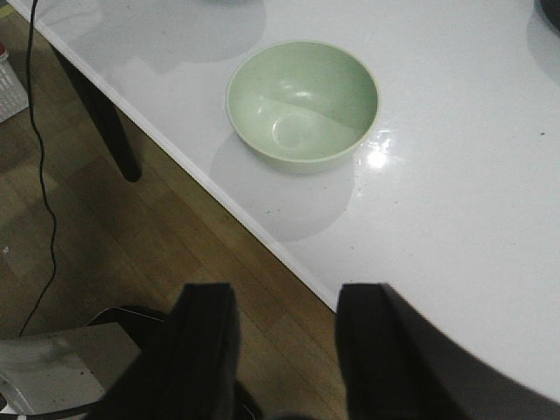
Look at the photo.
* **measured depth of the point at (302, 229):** 38.3 cm
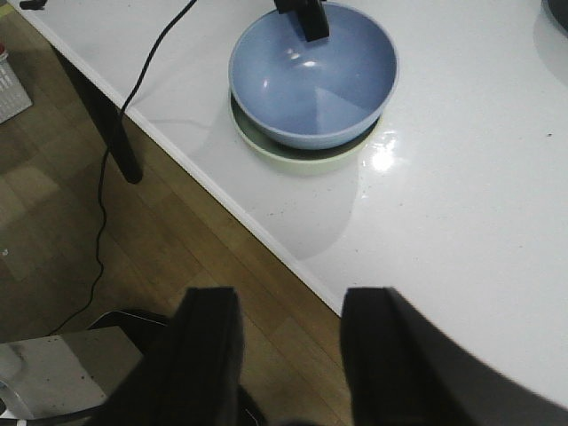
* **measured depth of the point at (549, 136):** 42.7 cm
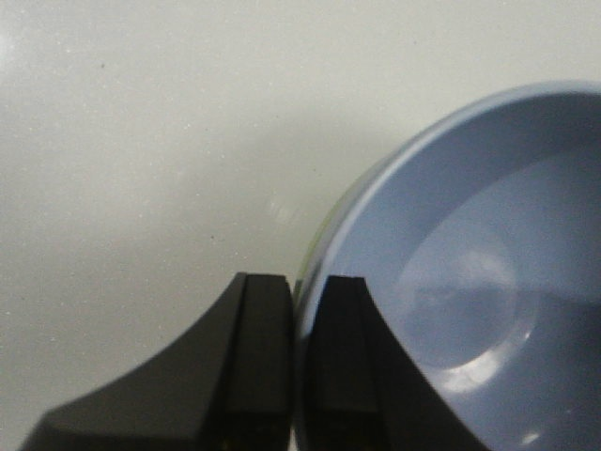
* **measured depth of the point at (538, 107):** 12.1 cm
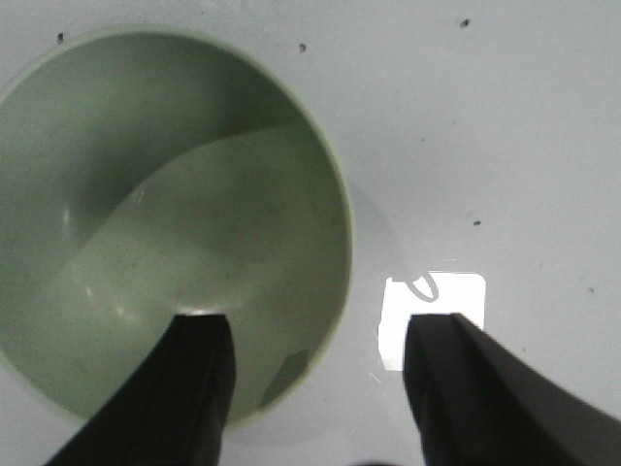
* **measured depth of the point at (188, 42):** 15.8 cm
